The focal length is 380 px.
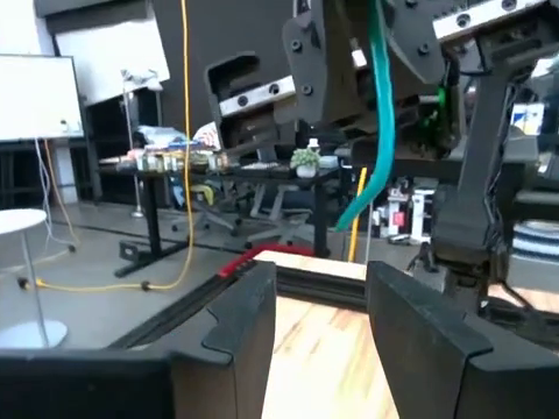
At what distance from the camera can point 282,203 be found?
9.896ft

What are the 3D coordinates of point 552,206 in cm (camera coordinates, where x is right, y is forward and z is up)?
(56.0, 77.0, 0.6)

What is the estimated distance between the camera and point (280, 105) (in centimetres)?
22.3

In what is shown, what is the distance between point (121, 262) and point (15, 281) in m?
0.73

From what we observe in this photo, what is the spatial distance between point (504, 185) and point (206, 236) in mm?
2977

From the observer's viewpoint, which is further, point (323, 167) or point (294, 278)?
point (323, 167)

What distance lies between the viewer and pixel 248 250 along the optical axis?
10.078 ft

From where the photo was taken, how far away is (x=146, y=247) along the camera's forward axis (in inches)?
125.54

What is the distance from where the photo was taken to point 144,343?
48.2 cm

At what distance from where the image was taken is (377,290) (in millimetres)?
88

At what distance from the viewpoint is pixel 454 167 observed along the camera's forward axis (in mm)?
864

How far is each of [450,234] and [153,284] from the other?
7.931ft

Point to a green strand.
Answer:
(384, 128)

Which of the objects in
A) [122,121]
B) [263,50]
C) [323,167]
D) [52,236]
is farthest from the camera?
[122,121]

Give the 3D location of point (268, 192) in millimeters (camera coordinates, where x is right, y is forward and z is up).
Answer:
(-93, 3129, 140)

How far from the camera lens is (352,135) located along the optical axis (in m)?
0.23

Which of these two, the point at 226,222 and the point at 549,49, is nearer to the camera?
the point at 549,49
